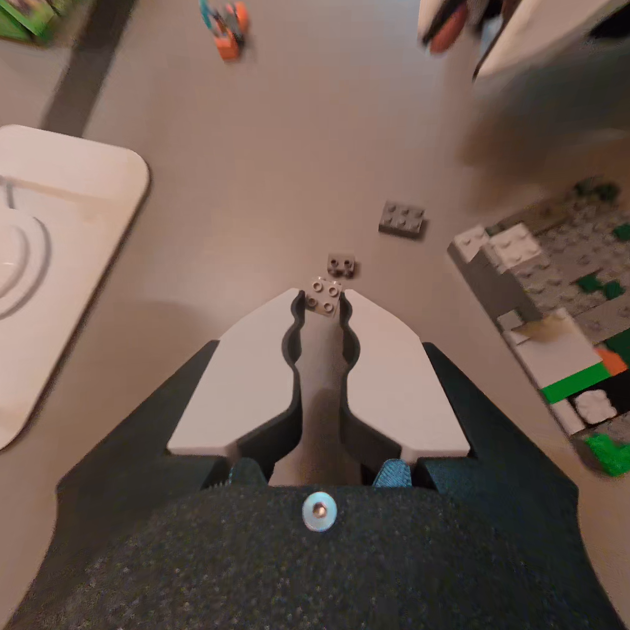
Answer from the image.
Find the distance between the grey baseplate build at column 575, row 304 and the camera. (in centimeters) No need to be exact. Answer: 15 centimeters.
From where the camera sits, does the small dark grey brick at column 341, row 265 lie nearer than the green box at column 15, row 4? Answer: Yes.
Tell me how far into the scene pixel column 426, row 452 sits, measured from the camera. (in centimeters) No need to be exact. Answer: 6 centimeters.
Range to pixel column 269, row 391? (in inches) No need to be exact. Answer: 3 inches.
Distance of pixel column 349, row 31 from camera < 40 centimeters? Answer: Yes.
